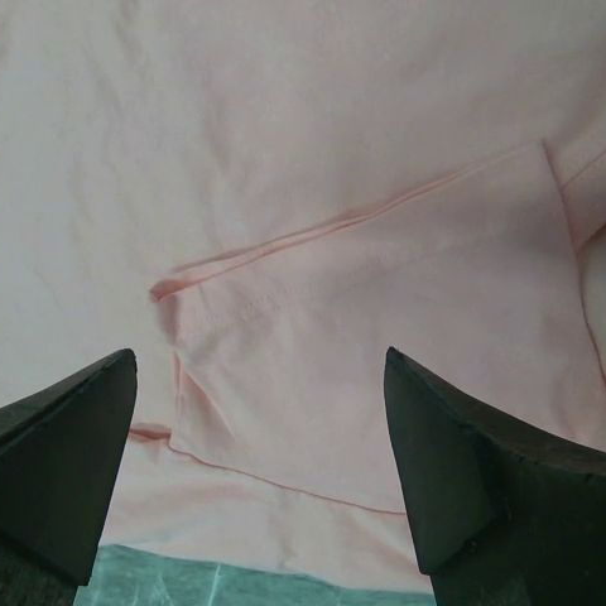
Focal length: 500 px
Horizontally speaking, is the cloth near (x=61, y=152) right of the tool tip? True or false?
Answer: False
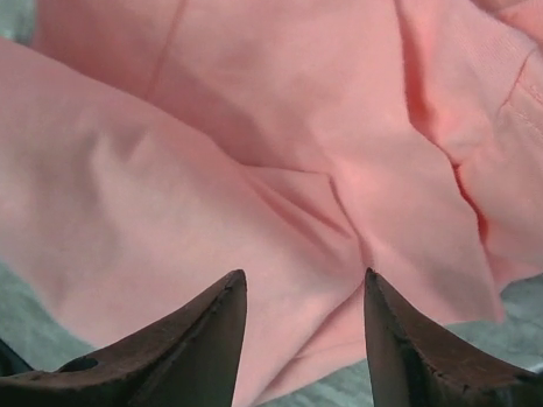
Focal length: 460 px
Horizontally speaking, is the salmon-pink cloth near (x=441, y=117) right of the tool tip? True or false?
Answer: True
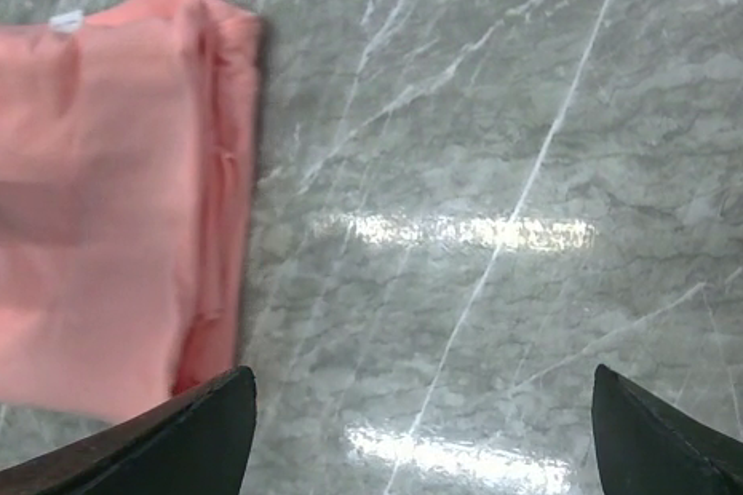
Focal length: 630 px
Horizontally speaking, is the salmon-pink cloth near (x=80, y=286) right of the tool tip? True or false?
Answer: False
